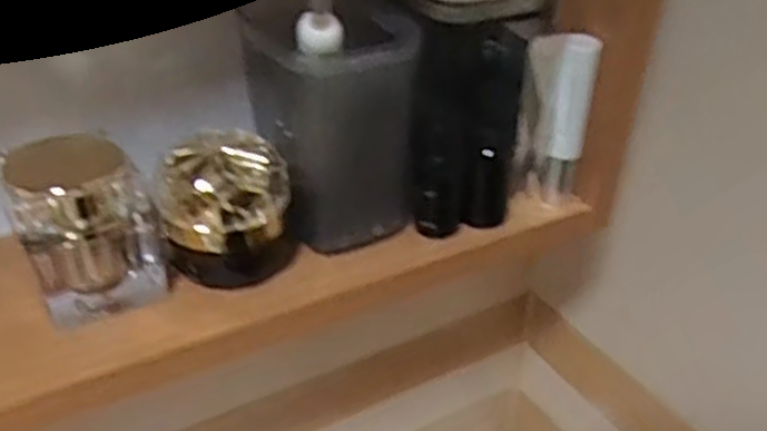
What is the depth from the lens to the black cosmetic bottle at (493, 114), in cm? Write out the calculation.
Edge pixels: (500, 25), (479, 228)
Actual size across the view ≈ 9.1 cm
Size in pixels = √((500 - 479)² + (228 - 25)²) = 204 px
Focal length ≈ 800 px
Depth = focal length × actual size / size in pixels = 800 × 9.1 / 204 = 35.7 cm
